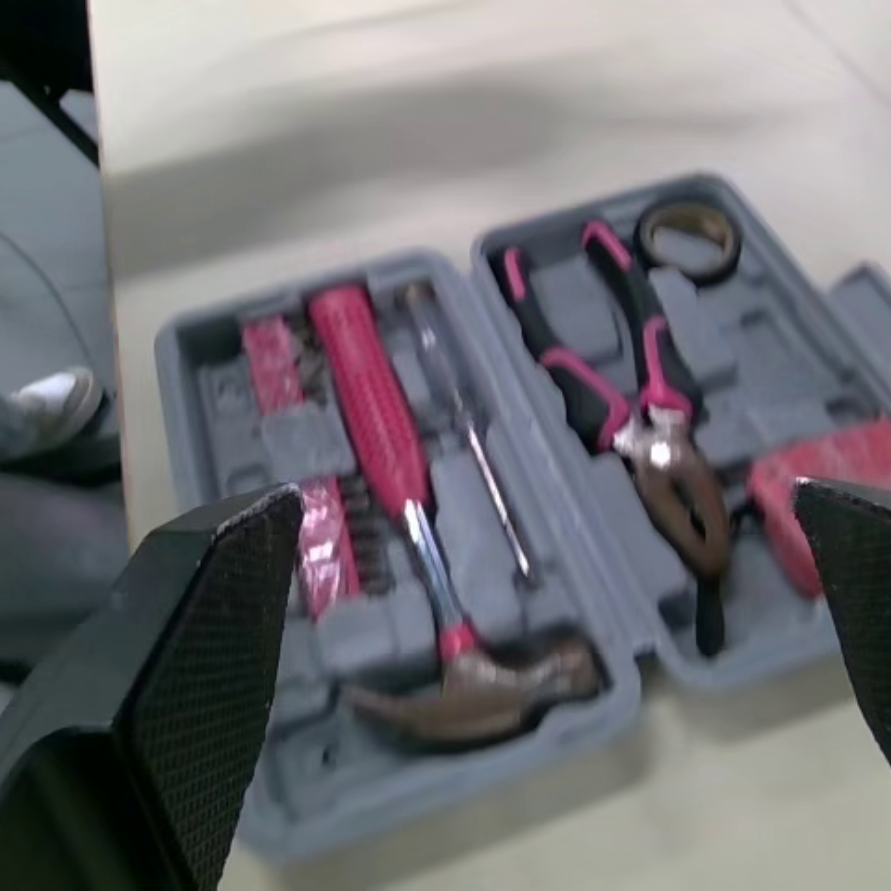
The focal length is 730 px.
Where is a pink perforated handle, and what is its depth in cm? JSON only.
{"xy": [379, 418], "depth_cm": 25.7}
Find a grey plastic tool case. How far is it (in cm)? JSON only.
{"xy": [787, 361], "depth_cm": 26.9}
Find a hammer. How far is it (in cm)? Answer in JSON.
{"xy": [481, 704], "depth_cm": 20.1}
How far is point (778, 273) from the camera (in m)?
0.283
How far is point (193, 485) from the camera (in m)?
0.250
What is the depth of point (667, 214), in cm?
30.8
